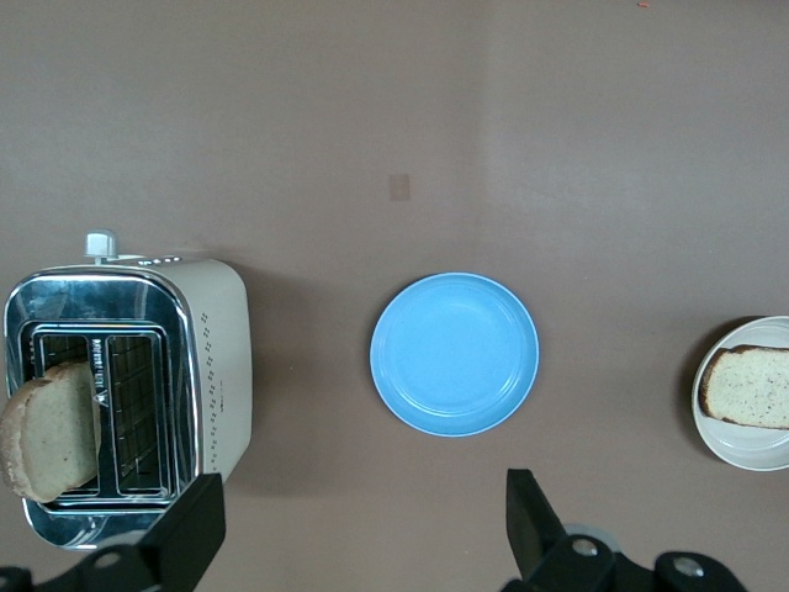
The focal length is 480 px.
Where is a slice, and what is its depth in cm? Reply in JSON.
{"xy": [47, 431], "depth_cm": 37.2}
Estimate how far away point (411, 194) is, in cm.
55.6
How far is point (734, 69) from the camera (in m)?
0.548
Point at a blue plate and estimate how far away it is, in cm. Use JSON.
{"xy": [456, 348], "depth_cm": 57.7}
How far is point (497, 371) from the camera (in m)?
0.580
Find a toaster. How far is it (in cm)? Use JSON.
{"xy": [157, 323], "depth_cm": 38.4}
